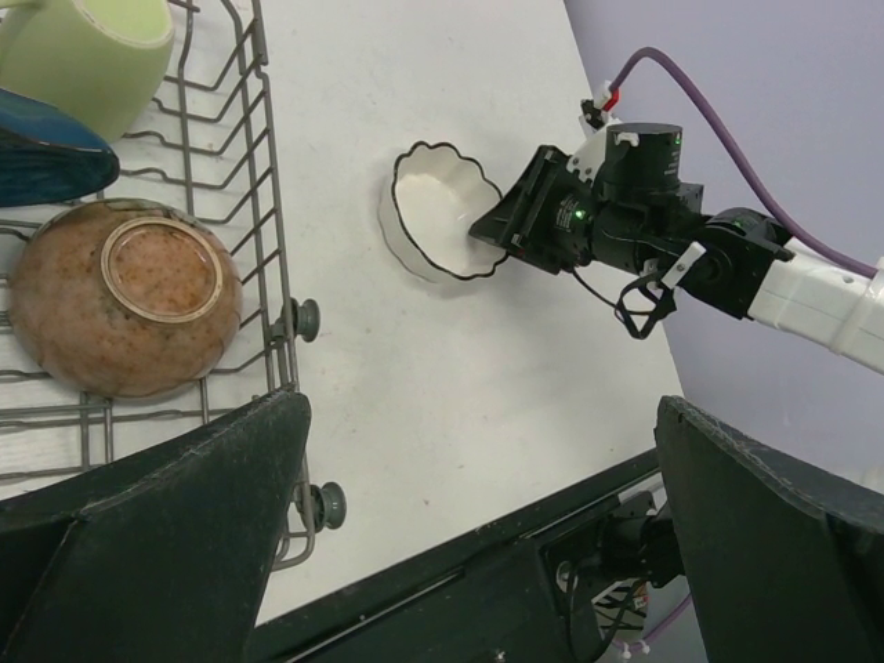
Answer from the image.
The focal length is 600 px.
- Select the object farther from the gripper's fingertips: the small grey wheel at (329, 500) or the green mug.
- the green mug
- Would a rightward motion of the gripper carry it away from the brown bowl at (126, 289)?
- yep
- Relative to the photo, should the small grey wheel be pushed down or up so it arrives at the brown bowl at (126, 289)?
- up
